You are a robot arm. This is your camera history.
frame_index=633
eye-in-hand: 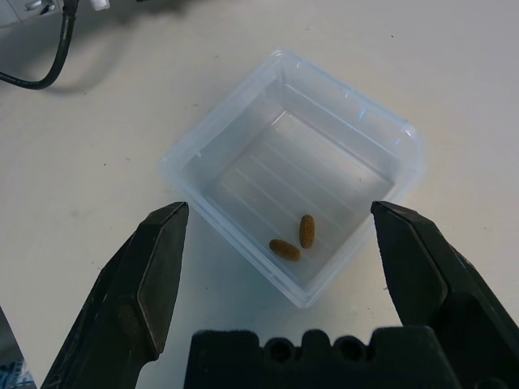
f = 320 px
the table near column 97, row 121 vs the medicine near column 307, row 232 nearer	The medicine.
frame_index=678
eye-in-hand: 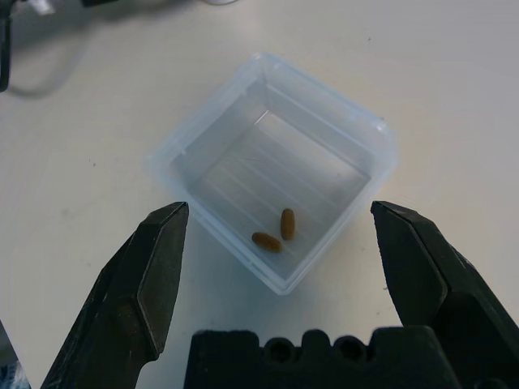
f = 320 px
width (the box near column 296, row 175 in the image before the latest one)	0.111 meters.
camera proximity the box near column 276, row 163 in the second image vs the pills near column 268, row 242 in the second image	The pills.
